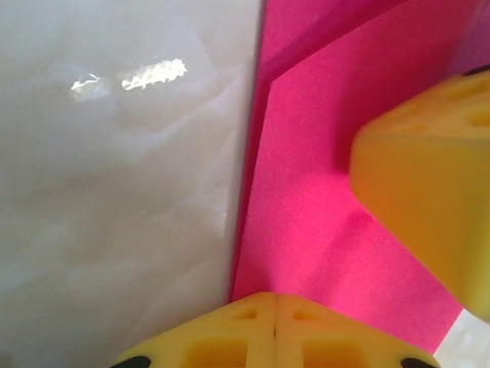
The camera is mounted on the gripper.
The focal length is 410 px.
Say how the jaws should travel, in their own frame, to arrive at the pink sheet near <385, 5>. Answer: 2.6cm right, 6.4cm up, 3.5cm forward
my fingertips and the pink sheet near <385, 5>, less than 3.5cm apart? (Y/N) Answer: N
